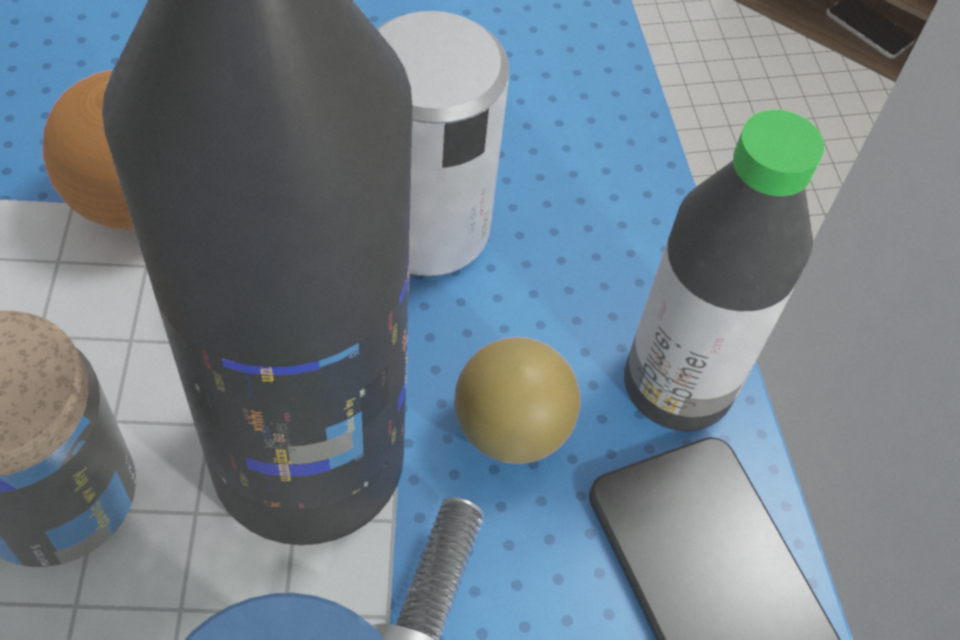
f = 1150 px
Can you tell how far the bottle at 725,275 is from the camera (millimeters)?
445 mm
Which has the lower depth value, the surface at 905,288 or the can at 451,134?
the can at 451,134
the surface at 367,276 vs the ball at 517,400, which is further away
the ball at 517,400
